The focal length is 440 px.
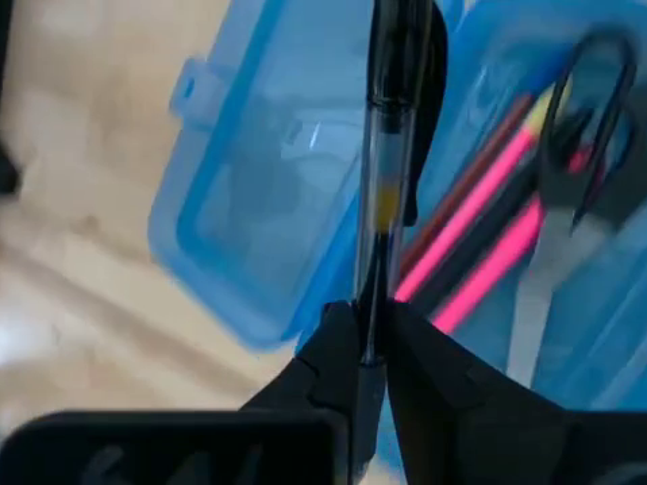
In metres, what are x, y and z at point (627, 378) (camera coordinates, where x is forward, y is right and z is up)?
(0.186, 0.131, -0.059)

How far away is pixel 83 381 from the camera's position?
0.36m

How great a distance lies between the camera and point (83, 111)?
0.35 m

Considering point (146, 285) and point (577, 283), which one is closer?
point (577, 283)

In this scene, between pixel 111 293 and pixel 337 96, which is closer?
pixel 337 96

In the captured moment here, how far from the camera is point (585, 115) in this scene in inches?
7.31

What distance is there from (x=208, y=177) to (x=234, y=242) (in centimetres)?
4.7

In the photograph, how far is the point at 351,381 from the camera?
0.220 feet

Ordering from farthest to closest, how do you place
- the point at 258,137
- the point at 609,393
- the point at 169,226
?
the point at 169,226 → the point at 258,137 → the point at 609,393

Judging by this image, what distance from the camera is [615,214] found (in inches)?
7.22

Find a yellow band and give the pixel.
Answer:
(385, 203)

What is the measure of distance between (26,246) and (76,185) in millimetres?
88

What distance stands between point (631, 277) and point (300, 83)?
19.4 centimetres

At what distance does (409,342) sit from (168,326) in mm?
266

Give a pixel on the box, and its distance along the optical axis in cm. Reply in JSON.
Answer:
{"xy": [284, 176], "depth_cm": 26.4}

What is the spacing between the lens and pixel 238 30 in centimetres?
26.5

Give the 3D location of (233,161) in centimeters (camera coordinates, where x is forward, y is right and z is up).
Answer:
(28.0, -5.7, 5.1)

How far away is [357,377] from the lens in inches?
2.86

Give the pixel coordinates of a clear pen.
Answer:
[385,149]

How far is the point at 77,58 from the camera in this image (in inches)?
13.66
